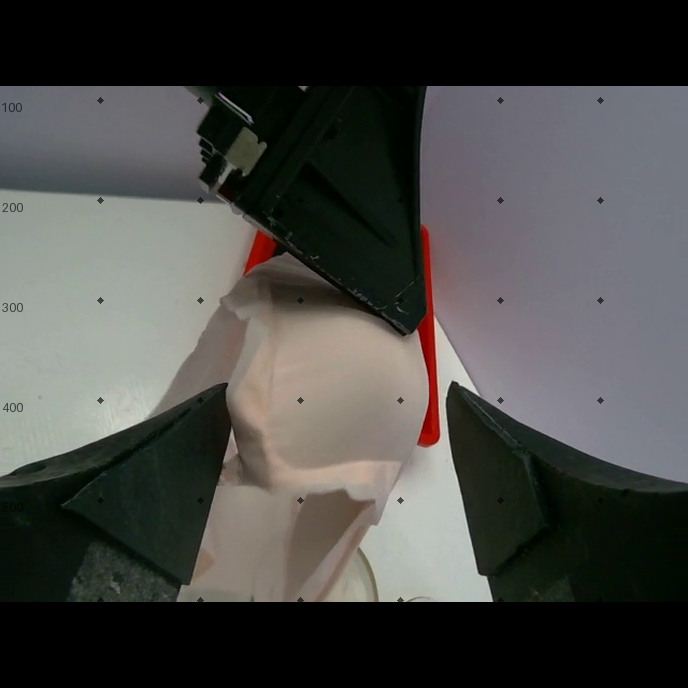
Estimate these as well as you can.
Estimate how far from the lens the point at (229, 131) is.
About 10.6 centimeters.
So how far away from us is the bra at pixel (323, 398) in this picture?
About 14.8 centimeters.
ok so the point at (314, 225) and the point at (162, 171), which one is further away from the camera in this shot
The point at (162, 171).
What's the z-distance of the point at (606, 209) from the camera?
About 54.8 centimeters.
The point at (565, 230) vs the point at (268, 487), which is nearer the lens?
The point at (268, 487).
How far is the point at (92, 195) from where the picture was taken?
About 58.7 centimeters.
